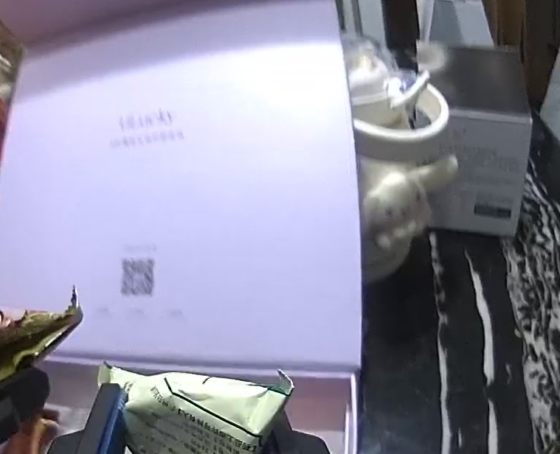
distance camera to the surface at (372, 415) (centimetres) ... 24.3
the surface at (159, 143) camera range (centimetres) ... 24.0
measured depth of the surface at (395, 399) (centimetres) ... 24.9
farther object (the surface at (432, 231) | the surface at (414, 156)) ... surface at (432, 231)
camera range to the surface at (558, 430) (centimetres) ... 21.3
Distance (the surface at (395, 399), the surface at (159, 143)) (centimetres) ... 19.9
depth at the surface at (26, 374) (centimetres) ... 13.6
